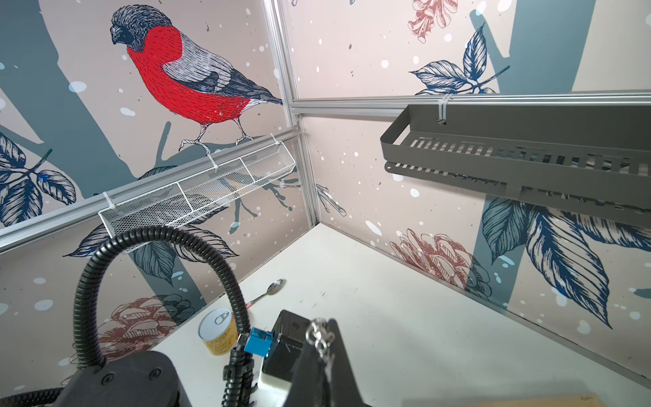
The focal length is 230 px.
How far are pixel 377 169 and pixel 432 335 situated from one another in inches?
15.52

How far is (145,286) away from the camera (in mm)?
584

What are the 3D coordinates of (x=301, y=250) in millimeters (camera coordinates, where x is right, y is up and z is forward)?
(-74, -157, 780)

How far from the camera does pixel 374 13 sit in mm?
479

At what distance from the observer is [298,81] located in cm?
69.6

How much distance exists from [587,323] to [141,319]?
996 millimetres

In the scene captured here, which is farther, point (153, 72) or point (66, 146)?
point (153, 72)

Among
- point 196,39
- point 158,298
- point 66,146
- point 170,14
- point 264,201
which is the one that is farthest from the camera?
point 264,201

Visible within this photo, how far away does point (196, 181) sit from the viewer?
0.571 m

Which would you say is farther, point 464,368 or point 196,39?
point 196,39

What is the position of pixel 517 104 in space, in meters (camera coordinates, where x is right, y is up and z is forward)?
(0.288, 0.133, 0.337)

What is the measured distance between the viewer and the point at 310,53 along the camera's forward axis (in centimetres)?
62.6

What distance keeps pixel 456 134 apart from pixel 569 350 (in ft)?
1.442

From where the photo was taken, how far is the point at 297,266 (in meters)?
0.723

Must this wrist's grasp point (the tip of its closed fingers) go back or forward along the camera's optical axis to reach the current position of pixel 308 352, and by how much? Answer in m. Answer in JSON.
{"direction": "back", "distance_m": 0.021}

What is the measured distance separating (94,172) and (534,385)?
3.004 feet

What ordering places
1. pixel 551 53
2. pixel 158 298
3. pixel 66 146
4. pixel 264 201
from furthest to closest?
pixel 264 201, pixel 158 298, pixel 66 146, pixel 551 53

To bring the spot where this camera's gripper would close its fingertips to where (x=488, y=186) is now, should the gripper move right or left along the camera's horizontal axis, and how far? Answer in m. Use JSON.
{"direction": "right", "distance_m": 0.232}

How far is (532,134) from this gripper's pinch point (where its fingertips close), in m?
0.432

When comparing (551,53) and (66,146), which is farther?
(66,146)

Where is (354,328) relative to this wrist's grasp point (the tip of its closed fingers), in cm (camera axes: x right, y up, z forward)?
(7.1, -22.5, 43.8)

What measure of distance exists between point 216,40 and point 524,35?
62.6cm

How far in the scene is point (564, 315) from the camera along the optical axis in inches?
18.08

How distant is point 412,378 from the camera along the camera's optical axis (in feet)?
1.425

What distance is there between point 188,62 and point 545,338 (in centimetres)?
94.9

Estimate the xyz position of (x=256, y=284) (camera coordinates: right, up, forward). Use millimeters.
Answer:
(-202, -233, 687)

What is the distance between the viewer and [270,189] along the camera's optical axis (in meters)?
0.781
